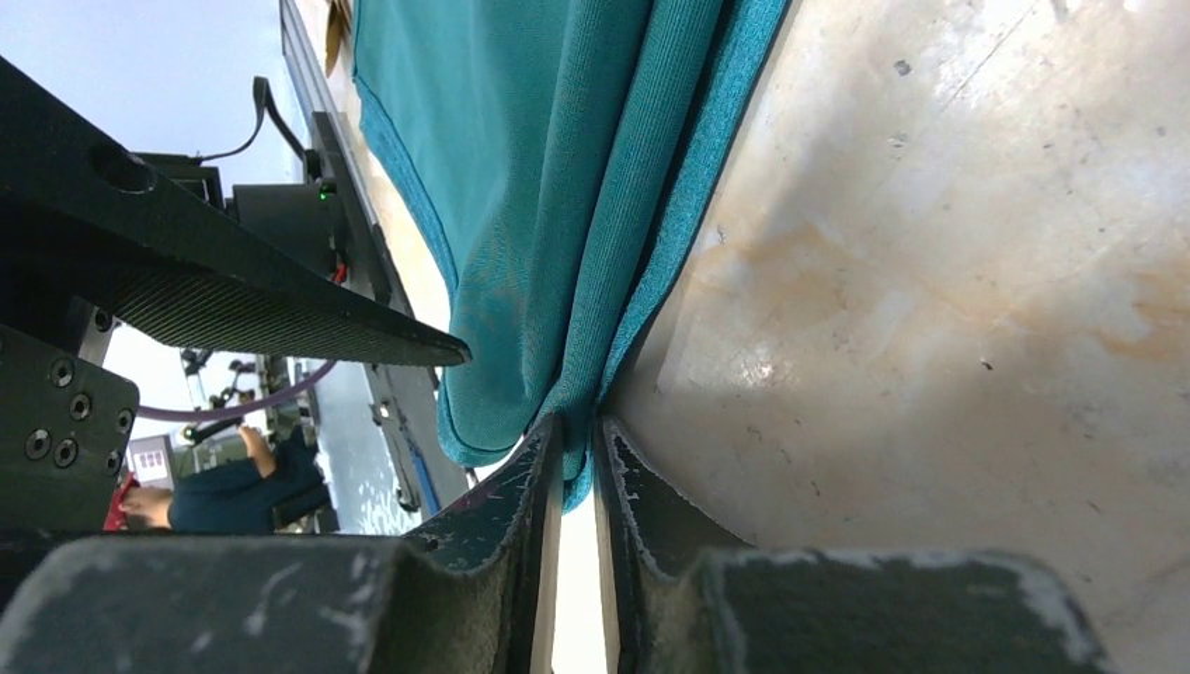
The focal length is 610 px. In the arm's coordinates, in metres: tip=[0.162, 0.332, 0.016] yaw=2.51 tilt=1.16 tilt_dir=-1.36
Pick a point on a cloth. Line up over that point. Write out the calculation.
Cloth: at (556, 108)
Where the gripper would land: (579, 424)
Gap right in the image ≈ 0.012 m, ignoring height (the point only appears left of the landing spot because of the viewpoint)
Gap up in the image ≈ 0.070 m
Image right, in the arm's axes = (cos(yaw), sin(yaw)) = (cos(2.51), sin(2.51)) = (-0.807, 0.590)
Image up, in the arm's axes = (-sin(yaw), cos(yaw)) = (-0.590, -0.807)
Move = gap right × image right + gap up × image up = 0.012 × (-0.807, 0.590) + 0.070 × (-0.590, -0.807) = (-0.051, -0.049) m
Goal = tip + move = (0.162, 0.332) + (-0.051, -0.049) = (0.111, 0.283) m
Length of the move = √((-0.051)² + (-0.049)²) = 0.071 m
Lined up before the move (within 0.02 m)? 0.071 ≥ 0.02, so no
